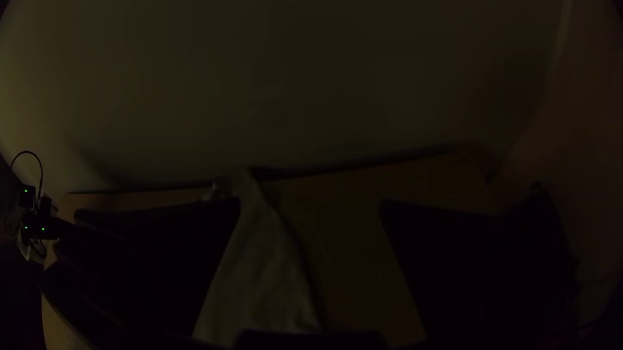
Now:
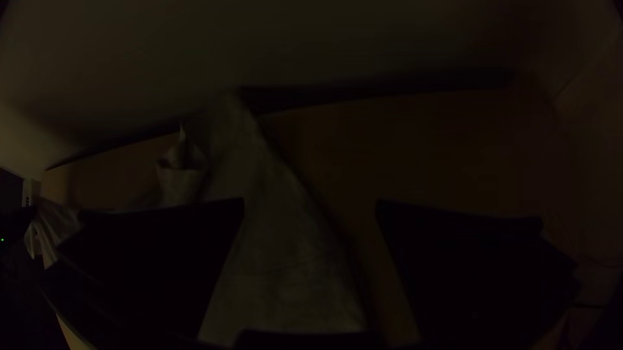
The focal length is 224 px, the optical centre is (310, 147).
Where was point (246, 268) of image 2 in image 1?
[244, 260]
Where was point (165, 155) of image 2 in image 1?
[201, 198]
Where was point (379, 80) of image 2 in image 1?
[331, 164]
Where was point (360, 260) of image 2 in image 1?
[308, 256]
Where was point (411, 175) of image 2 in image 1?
[340, 213]
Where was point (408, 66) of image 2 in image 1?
[347, 155]
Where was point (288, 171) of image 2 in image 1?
[273, 209]
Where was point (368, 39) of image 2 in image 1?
[319, 141]
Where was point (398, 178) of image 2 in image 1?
[331, 214]
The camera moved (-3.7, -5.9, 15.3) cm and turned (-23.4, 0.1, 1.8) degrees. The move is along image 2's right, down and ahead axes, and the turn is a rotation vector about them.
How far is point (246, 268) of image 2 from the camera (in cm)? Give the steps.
In image 1: (244, 260)
Lens distortion: too large to triangulate
Estimated depth ≈ 15.4 cm
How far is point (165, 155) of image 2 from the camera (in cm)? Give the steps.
In image 1: (201, 198)
Lens distortion: too large to triangulate
Estimated depth ≈ 19.6 cm
